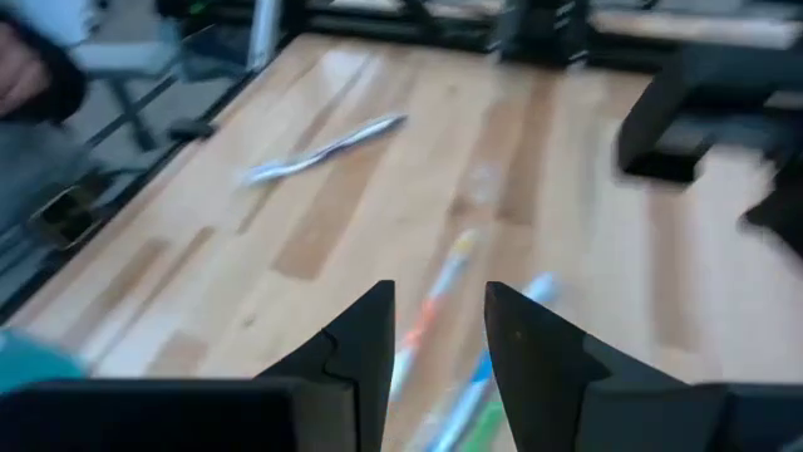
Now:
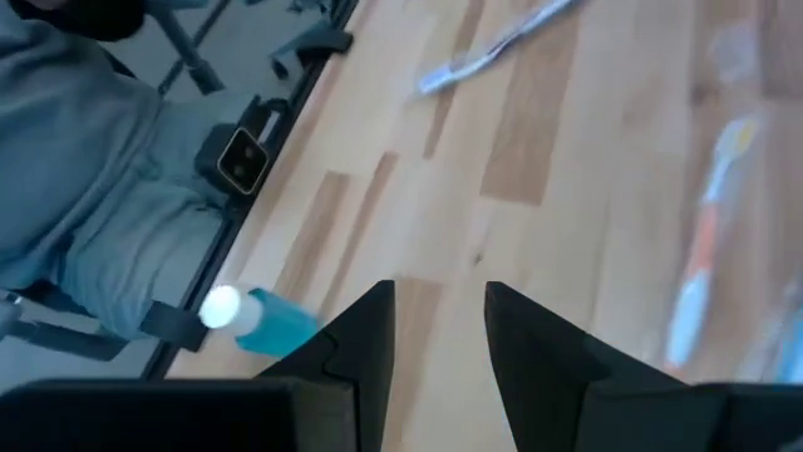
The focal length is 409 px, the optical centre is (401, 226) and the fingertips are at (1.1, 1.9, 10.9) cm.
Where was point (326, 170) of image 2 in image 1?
[150, 236]
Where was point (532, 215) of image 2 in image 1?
[305, 290]
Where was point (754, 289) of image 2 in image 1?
[444, 366]
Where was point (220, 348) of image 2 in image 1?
out of view
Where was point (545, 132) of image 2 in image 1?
[338, 224]
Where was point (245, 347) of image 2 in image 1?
out of view
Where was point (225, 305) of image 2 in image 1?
out of view
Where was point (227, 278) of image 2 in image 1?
[20, 323]
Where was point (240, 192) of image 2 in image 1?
[57, 246]
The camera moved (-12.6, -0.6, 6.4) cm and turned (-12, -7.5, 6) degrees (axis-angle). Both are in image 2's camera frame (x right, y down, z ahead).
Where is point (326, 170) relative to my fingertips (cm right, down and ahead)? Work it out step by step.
Match in image 1: (150, 236)
Lens distortion: small
Without the rotation = (150, 236) rotated by (12, 7.5, -6) degrees = (214, 174)
Shift in x = 214 − 326 = -112 px
Pixels from centre = 214 − 401 = -187 px
Depth = (focal length × move right − pixels from centre × move ahead) / shift = (409 × (-12.6) − (-187) × 6.4) / (-112) = (-5153.4 − (-1196.8)) / (-112) = -3956.6 / (-112) = 35.3 cm
Right of the camera = (x − centre x) × depth / focal length = (326 − 401) × 35.3 / 409 = -6.5 cm
Down from the camera = (y − centre y) × depth / focal length = (170 − 226) × 35.3 / 409 = -4.8 cm
From the fingertips = (right, down, depth) − fingertips = (-6.5, -4.8, 35.3) − (1.1, 1.9, 10.9) = (-7.6, -6.7, 24.4) cm
Between the fingers? no
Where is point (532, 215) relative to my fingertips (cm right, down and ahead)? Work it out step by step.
Match in image 1: (305, 290)
Lens distortion: small
Without the rotation = (305, 290) rotated by (12, 7.5, -6) degrees = (364, 210)
Shift in x = 364 − 532 = -168 px
Pixels from centre = 364 − 401 = -37 px
Depth = (focal length × move right − pixels from centre × move ahead) / shift = (409 × (-12.6) − (-37) × 6.4) / (-168) = (-5153.4 − (-236.8)) / (-168) = -4916.6 / (-168) = 29.3 cm
Right of the camera = (x − centre x) × depth / focal length = (532 − 401) × 29.3 / 409 = 9.4 cm
Down from the camera = (y − centre y) × depth / focal length = (215 − 226) × 29.3 / 409 = -0.8 cm
From the fingertips = (right, down, depth) − fingertips = (9.4, -0.8, 29.3) − (1.1, 1.9, 10.9) = (8.3, -2.7, 18.4) cm
Between the fingers? no
